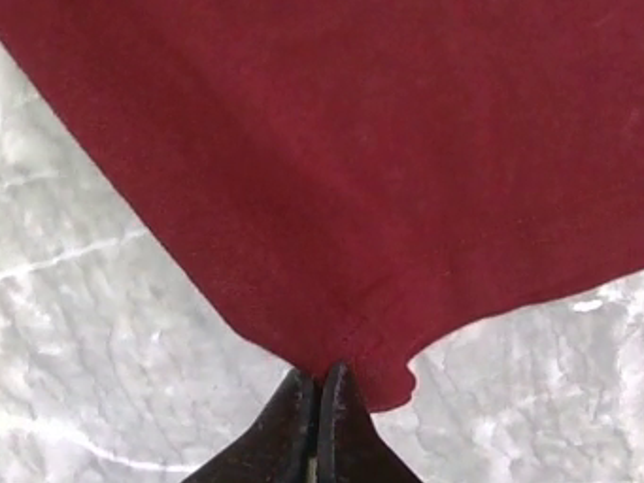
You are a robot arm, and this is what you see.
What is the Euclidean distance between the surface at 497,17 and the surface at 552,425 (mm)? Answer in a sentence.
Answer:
distance from the surface at 497,17 to the surface at 552,425 is roughly 132mm
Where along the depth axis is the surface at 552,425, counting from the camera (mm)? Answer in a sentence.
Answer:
The depth of the surface at 552,425 is 241mm.
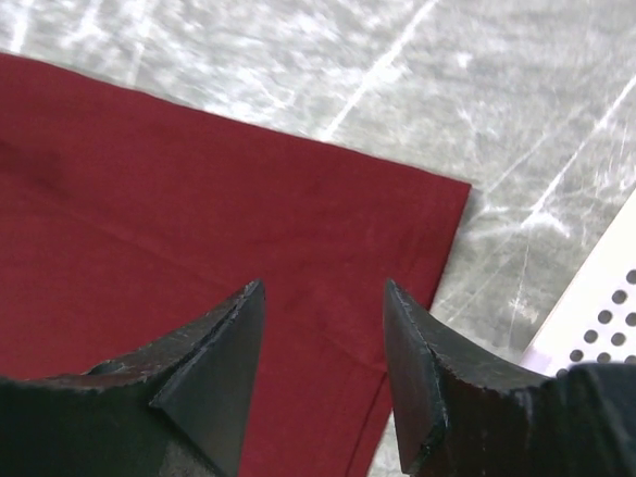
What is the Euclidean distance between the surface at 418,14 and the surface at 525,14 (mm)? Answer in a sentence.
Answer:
distance from the surface at 418,14 to the surface at 525,14 is roughly 57mm
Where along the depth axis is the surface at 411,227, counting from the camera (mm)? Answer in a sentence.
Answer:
The depth of the surface at 411,227 is 228mm.
